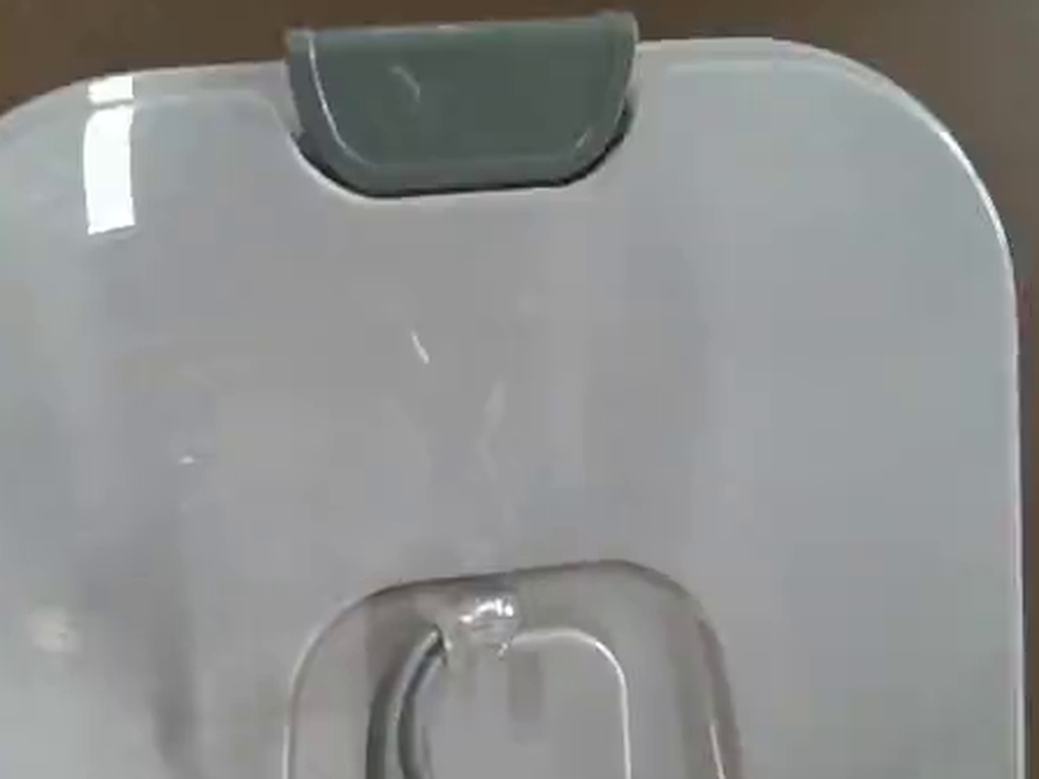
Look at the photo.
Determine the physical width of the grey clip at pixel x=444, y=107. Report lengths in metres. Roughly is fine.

Best guess: 0.03 metres.

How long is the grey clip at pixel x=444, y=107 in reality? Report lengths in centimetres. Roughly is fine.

It's about 6 centimetres long.

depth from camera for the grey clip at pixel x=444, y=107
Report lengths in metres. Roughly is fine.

Approximately 0.16 metres.

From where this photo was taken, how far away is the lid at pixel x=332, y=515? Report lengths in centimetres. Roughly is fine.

About 18 centimetres.

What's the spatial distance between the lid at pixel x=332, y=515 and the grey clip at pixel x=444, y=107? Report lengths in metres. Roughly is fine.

They're about 0.08 metres apart.

